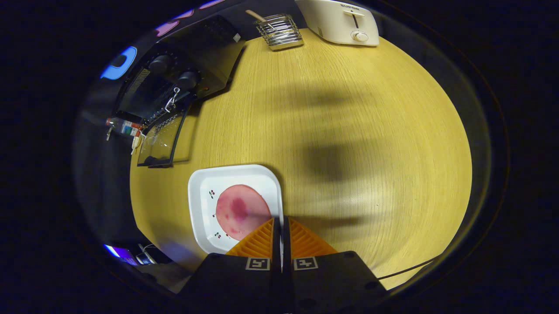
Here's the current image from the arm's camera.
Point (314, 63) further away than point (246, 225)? Yes.
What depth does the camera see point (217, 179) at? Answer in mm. 180 mm, roughly.
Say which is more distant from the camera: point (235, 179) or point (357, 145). That would be point (235, 179).
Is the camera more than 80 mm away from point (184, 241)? Yes.
